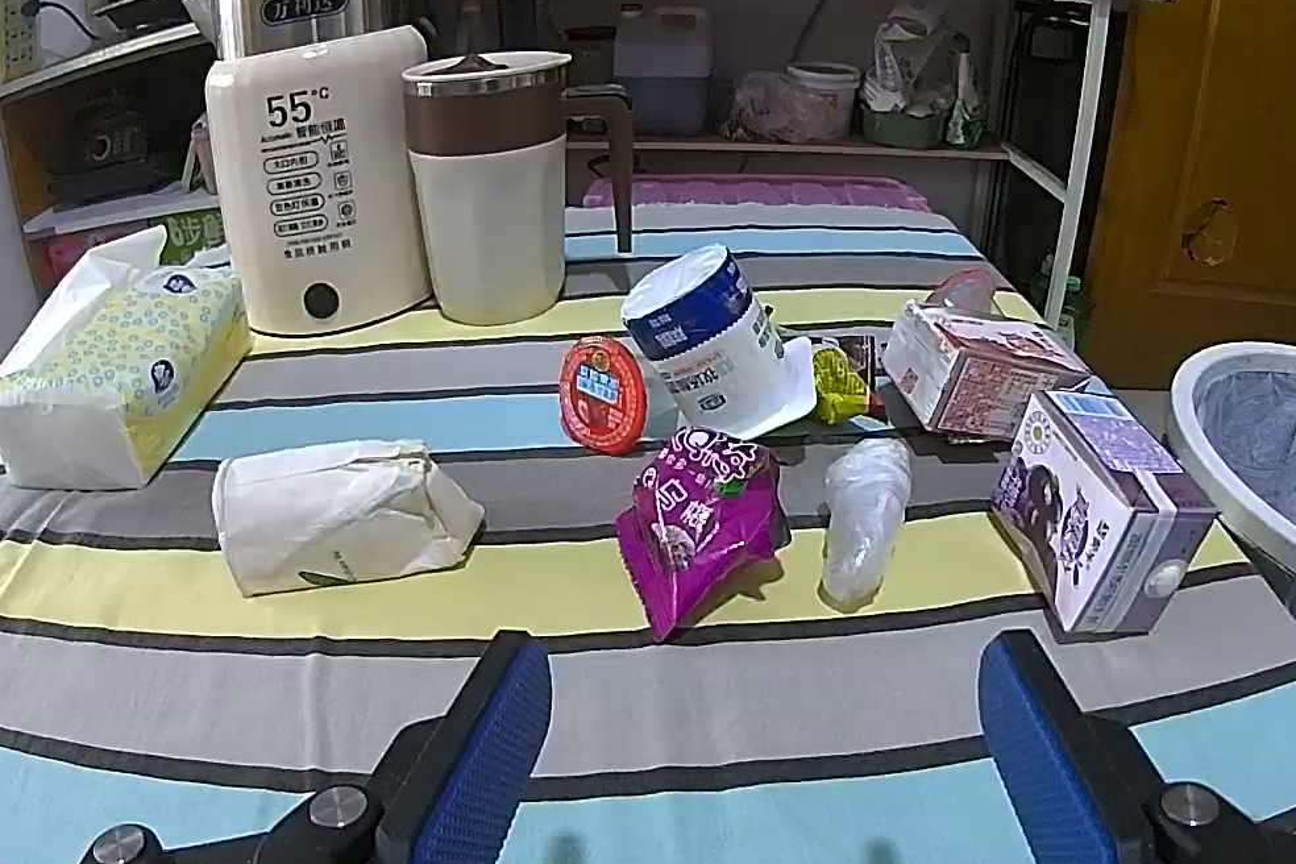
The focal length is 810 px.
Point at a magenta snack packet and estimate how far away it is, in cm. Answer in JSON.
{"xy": [702, 516], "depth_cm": 24.2}
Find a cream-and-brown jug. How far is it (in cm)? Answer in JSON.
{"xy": [484, 117], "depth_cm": 35.3}
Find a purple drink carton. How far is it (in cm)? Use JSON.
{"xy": [1105, 522], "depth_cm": 22.3}
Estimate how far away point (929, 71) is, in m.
1.259
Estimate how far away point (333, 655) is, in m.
0.219
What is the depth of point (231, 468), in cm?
23.8
